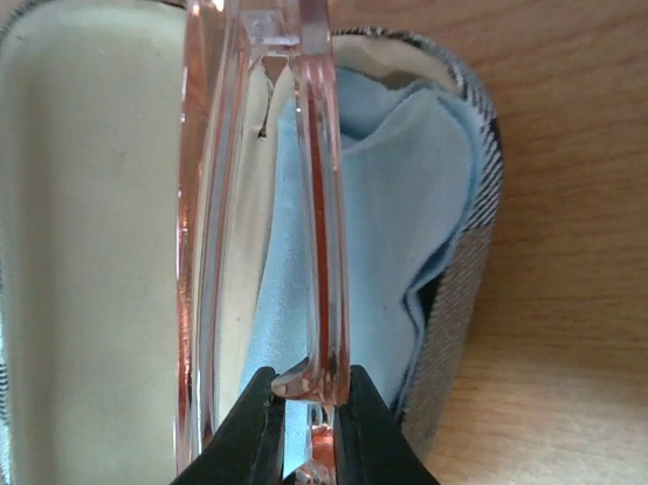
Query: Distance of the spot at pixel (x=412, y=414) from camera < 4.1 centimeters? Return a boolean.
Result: false
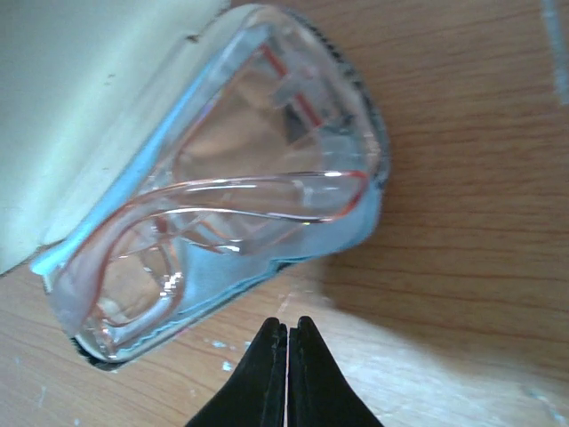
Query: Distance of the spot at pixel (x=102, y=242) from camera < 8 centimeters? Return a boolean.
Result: false
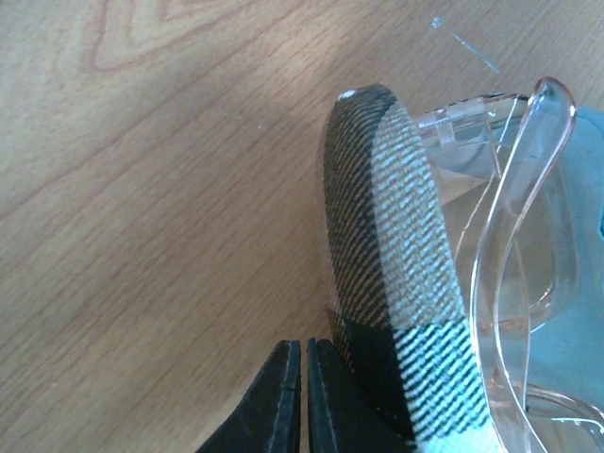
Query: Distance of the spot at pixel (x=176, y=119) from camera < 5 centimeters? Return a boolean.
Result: false
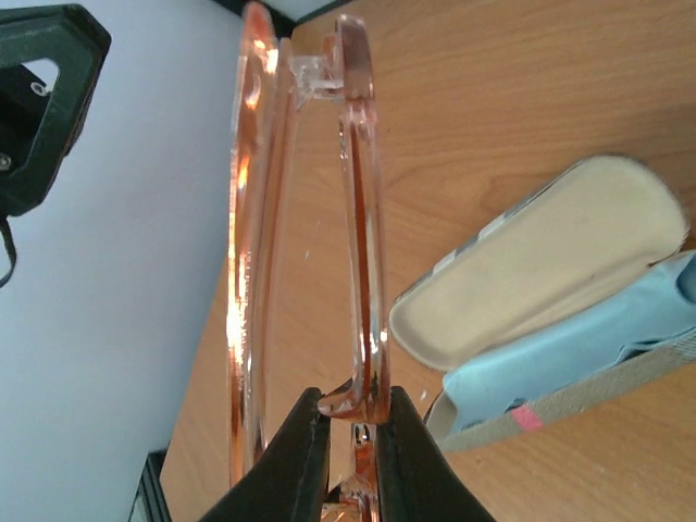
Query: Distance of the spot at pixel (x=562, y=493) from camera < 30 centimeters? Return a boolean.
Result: true
